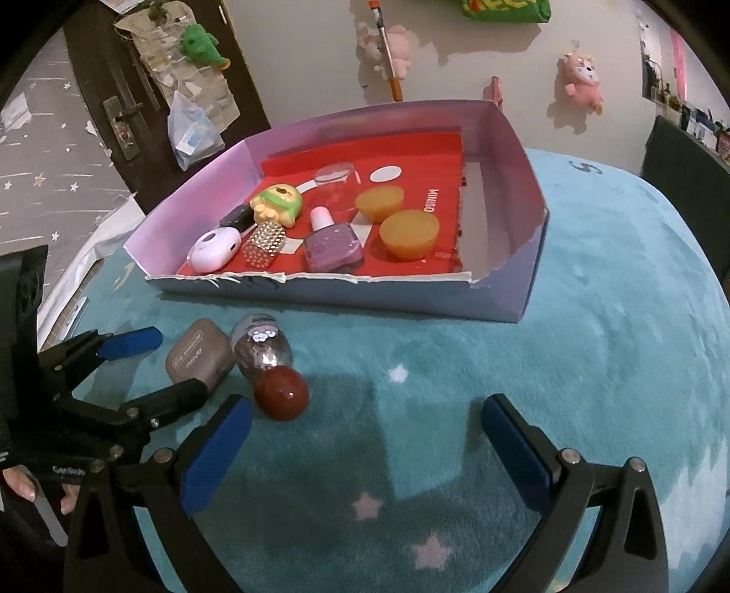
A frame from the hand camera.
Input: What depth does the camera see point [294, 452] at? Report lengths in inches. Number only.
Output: 4.7
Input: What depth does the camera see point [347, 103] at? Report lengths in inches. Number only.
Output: 38.0
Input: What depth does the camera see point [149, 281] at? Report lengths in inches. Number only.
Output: 7.4
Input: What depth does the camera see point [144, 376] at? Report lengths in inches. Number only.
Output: 6.8
